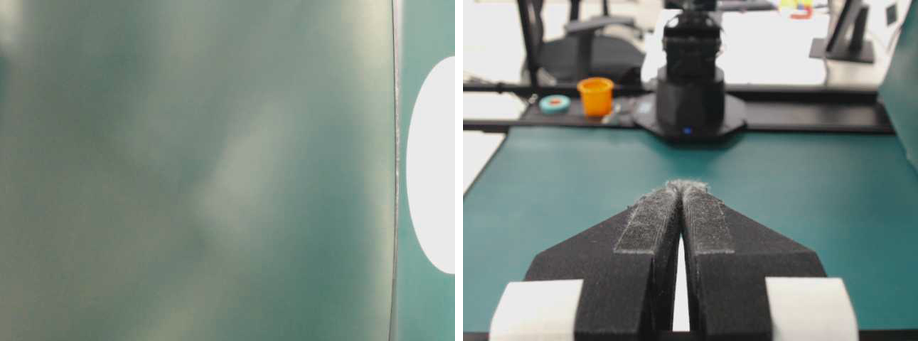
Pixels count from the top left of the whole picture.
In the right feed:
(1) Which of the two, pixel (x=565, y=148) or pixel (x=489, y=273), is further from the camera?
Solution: Pixel (x=565, y=148).
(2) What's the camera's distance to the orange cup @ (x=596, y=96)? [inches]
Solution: 30.1 inches.
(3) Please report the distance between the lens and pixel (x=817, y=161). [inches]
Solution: 27.8 inches.
